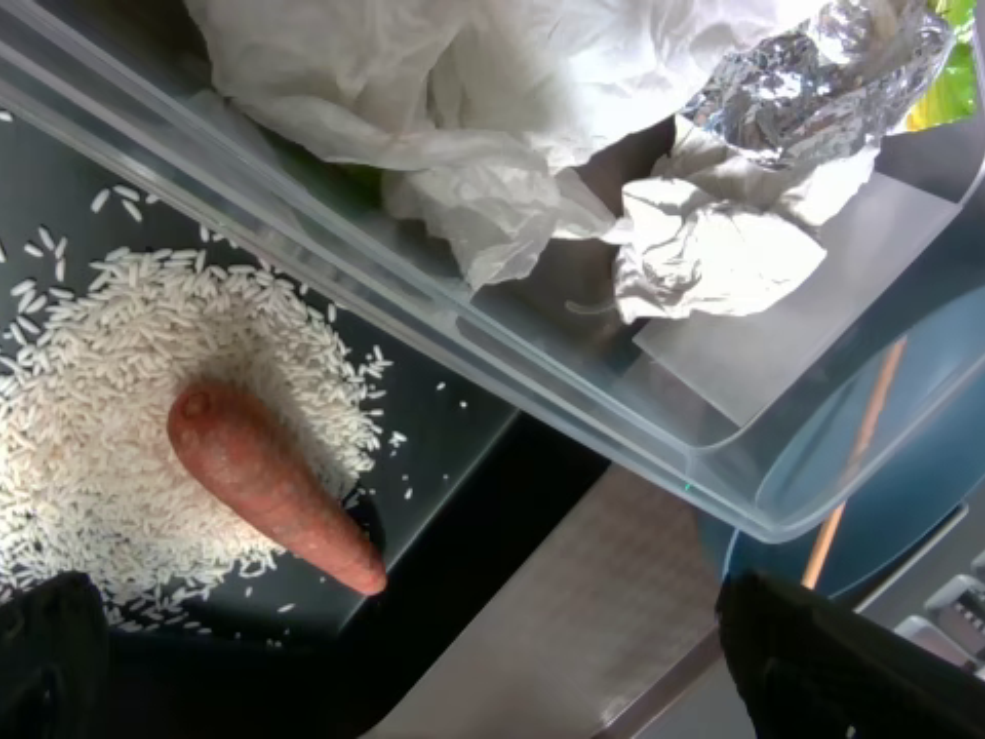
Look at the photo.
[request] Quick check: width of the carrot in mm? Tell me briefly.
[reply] Close to 24 mm.
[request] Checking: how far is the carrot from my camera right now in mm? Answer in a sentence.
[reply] Its depth is about 181 mm.
